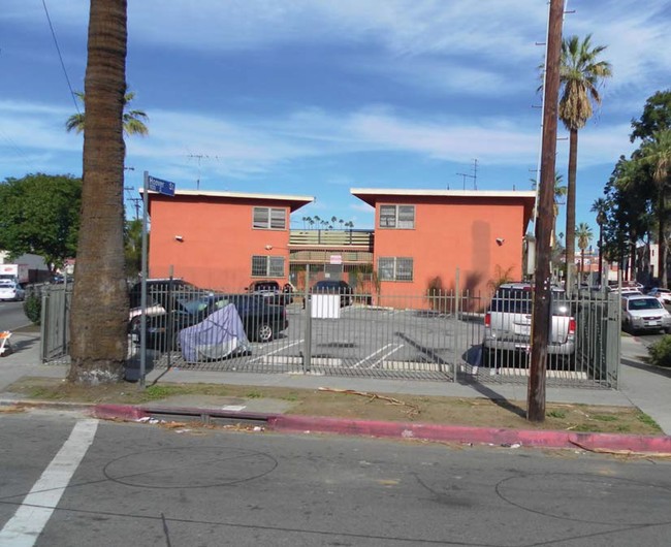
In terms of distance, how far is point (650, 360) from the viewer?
15.3m

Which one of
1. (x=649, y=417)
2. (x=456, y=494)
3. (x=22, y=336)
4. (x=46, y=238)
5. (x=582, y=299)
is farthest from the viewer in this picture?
(x=46, y=238)

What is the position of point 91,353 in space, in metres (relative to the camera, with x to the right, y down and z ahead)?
(-3.96, 1.30, 10.30)

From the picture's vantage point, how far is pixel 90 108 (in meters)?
10.3

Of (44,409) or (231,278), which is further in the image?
(231,278)

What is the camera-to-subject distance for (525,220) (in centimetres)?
3956

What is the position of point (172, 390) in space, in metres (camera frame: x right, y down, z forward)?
(-2.74, 1.97, 10.70)

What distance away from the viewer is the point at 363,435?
27.9ft

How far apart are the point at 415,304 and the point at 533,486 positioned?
24732 millimetres

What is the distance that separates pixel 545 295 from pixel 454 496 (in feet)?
12.2

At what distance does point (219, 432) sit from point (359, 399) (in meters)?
2.50

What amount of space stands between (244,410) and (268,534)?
454 centimetres

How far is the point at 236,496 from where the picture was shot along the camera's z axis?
5695 mm

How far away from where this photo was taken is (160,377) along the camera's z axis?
12.0 metres

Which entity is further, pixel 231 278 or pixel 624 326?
pixel 231 278

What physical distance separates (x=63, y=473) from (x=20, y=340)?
1267 cm

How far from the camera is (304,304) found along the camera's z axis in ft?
44.3

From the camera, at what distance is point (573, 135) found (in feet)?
89.9

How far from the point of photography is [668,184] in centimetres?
4709

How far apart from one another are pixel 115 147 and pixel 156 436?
4882 mm

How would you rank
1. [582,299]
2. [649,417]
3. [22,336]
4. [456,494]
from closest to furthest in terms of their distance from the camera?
1. [456,494]
2. [649,417]
3. [582,299]
4. [22,336]

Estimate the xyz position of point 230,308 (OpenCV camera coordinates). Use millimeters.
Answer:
(-2251, 743, 13656)

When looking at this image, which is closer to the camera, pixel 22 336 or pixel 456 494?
pixel 456 494
